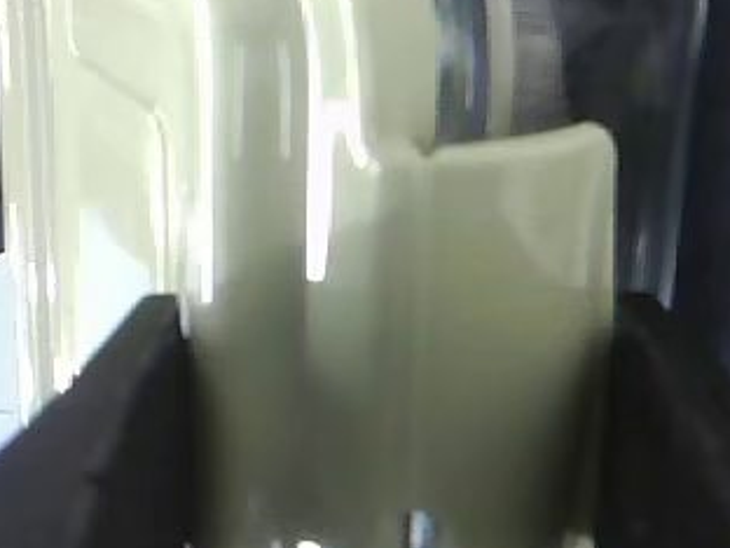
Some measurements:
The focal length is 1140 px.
The point at (x=529, y=415): less than 6 centimetres from camera? Return a boolean.
=> false
Tell me the distance between the point at (x=190, y=221) and the point at (x=427, y=228). Don't use digits.
=> three centimetres
dist the point at (x=310, y=120) to the point at (x=396, y=422)? Don't use digits.
=> three centimetres
how far between the point at (x=317, y=115) and the point at (x=529, y=415)
Don't use digits.
=> three centimetres
How far is the point at (x=310, y=120) from me, looking through this camera? Don't use digits.
=> nine centimetres
